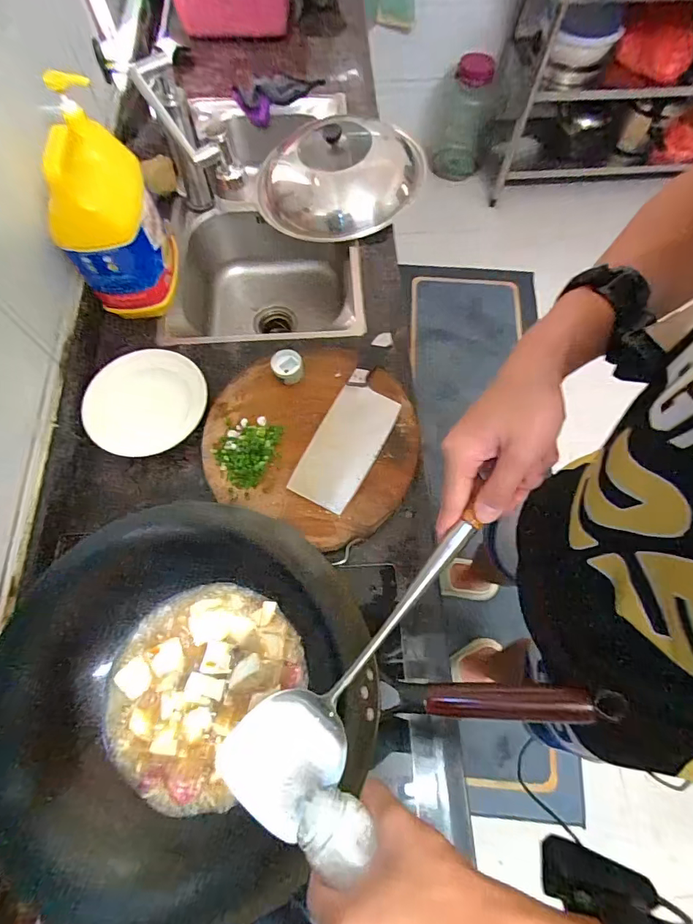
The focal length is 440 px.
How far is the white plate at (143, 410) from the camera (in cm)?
71.9
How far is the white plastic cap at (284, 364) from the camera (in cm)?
74.3
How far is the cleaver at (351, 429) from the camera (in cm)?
71.5
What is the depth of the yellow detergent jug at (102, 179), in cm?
72.7
